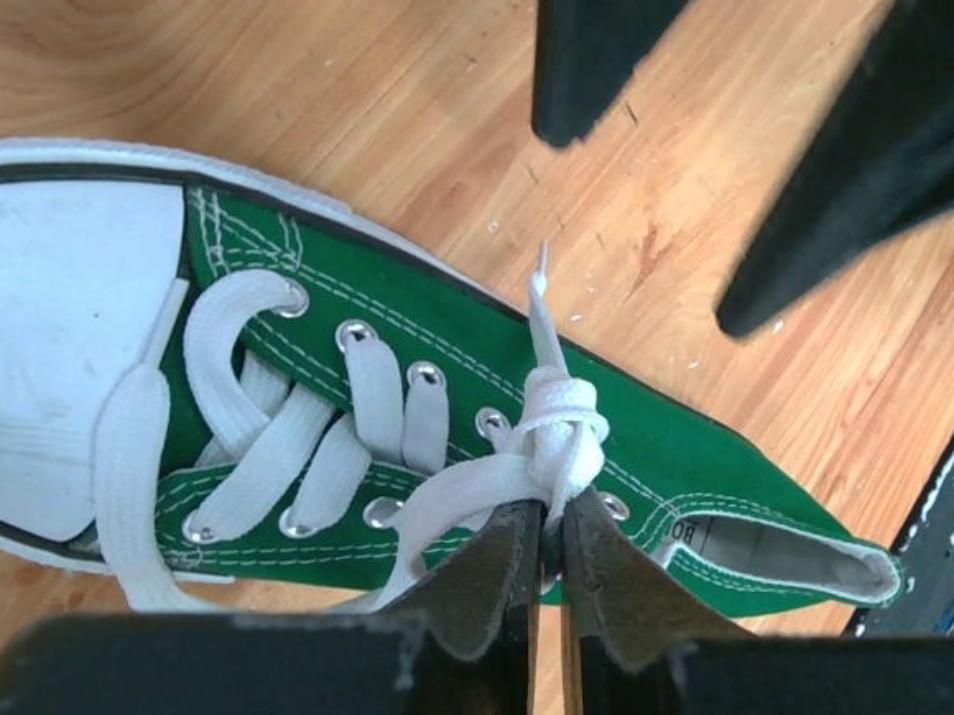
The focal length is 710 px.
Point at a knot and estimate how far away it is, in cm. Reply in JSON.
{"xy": [563, 428], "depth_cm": 12.2}
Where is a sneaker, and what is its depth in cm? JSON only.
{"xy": [189, 385], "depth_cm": 13.3}
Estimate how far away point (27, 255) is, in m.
0.12
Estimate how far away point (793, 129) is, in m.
0.28
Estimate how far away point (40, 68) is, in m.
0.15
